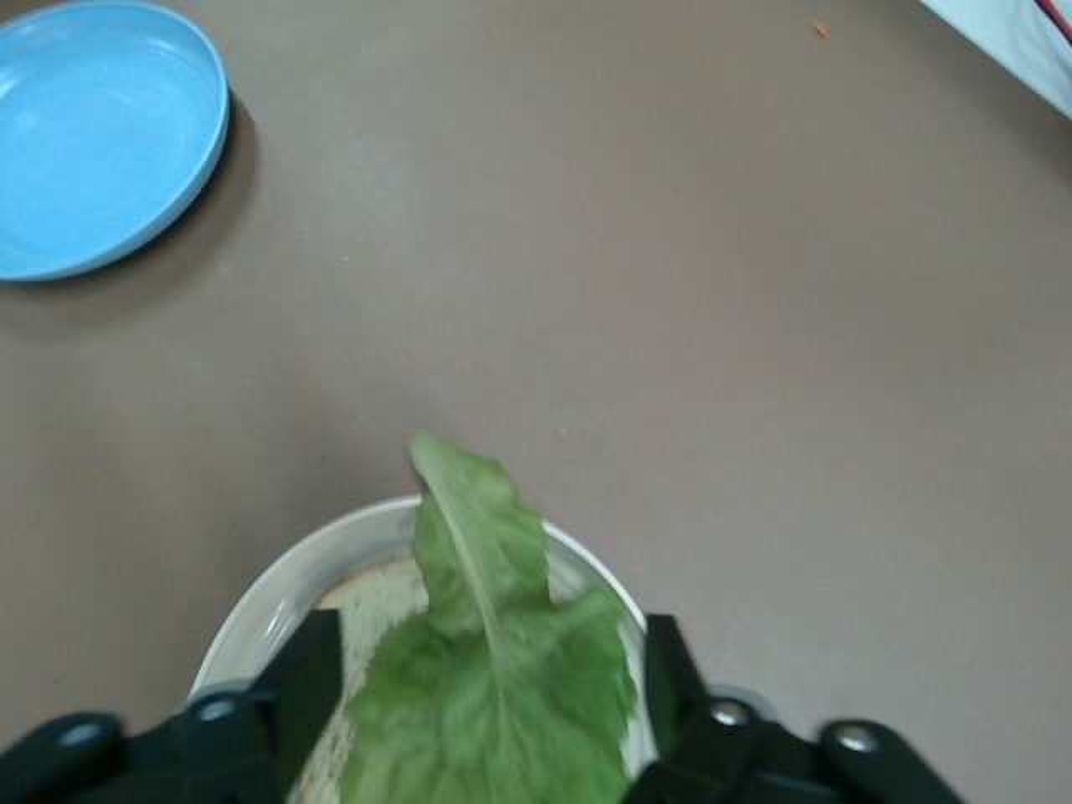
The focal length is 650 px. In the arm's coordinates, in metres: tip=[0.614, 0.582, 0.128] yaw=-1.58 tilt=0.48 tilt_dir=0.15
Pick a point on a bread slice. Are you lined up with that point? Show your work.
Bread slice: at (372, 590)
Where the gripper would land: (532, 643)
Gap right in the picture: about -0.070 m
Gap up in the picture: about 0.022 m
Picture right, in the arm's axes = (cos(yaw), sin(yaw)) = (cos(-1.58), sin(-1.58)) = (-0.009, -1.000)
Picture up, in the arm's axes = (-sin(yaw), cos(yaw)) = (1.000, -0.009)
Move = gap right * picture right + gap up * picture up = -0.070 * (-0.009, -1.000) + 0.022 * (1.000, -0.009) = (0.023, 0.070) m
New position = tip + move = (0.614, 0.582) + (0.023, 0.070) = (0.637, 0.652) m
Length of the move = sqrt(0.023^2 + 0.070^2) = 0.074 m
Lined up (within 0.02 m)? 0.074 >= 0.02, so no
